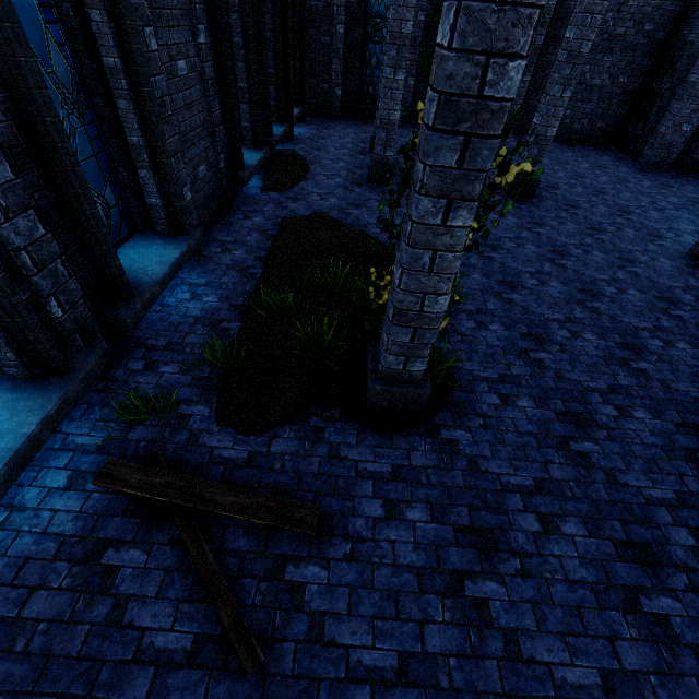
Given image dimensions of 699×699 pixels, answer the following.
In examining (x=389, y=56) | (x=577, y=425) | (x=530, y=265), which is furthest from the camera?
(x=389, y=56)

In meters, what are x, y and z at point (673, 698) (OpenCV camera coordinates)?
(2.34, 2.52, 2.52)

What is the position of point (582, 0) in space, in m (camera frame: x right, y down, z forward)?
(4.90, -7.34, 7.35)

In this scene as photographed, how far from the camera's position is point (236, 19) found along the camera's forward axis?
24.2 ft

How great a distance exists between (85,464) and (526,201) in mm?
11163

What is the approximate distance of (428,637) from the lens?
267 cm

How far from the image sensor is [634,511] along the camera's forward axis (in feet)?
11.5

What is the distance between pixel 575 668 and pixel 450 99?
4.05 m

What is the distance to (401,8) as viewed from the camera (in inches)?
292

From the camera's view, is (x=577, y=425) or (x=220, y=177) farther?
(x=220, y=177)

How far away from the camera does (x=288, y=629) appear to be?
8.64 ft

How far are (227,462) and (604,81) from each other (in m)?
19.8

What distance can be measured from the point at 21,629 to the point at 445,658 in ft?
10.1

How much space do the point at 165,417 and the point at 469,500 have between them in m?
3.33

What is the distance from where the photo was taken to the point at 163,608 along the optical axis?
105 inches

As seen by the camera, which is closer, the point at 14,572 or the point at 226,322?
the point at 14,572

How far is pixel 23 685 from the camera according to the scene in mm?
2316

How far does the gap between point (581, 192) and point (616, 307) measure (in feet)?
21.3

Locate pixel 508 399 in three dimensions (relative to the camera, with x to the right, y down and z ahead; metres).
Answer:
(2.02, 0.63, 4.45)

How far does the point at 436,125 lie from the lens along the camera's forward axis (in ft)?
7.19

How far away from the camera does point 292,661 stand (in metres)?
2.51

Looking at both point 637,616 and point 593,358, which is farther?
point 593,358

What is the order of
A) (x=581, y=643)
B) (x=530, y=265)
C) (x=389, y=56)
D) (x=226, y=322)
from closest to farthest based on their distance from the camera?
(x=581, y=643), (x=226, y=322), (x=530, y=265), (x=389, y=56)
